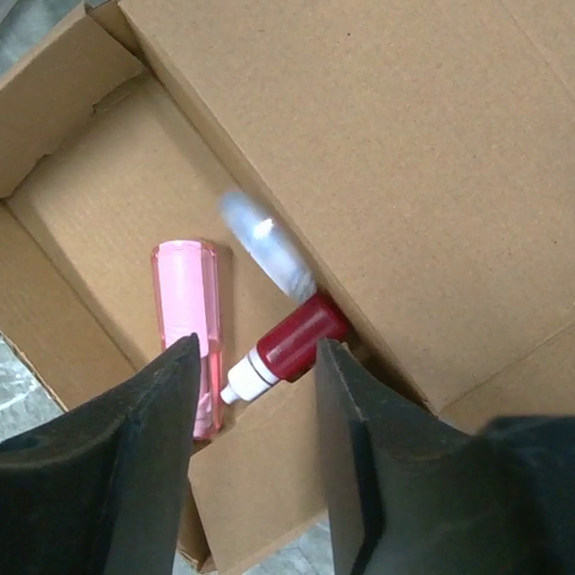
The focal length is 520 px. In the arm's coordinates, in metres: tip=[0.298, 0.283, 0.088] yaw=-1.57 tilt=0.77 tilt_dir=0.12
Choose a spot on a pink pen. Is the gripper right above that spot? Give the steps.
Pink pen: at (182, 256)
Where the gripper would land: (283, 316)
Gap right in the image ≈ -0.041 m
Gap up in the image ≈ 0.024 m
Image right, in the arm's axes = (cos(yaw), sin(yaw)) = (cos(-1.57), sin(-1.57)) = (0.001, -1.000)
Image up, in the arm's axes = (-sin(yaw), cos(yaw)) = (1.000, 0.001)
Move = gap right × image right + gap up × image up = -0.041 × (0.001, -1.000) + 0.024 × (1.000, 0.001) = (0.024, 0.041) m
Target = tip + move = (0.298, 0.283) + (0.024, 0.041) = (0.322, 0.324) m
Distance to move = √(0.024² + 0.041²) = 0.048 m
Lined up (within 0.02 m)? 0.048 ≥ 0.02, so no
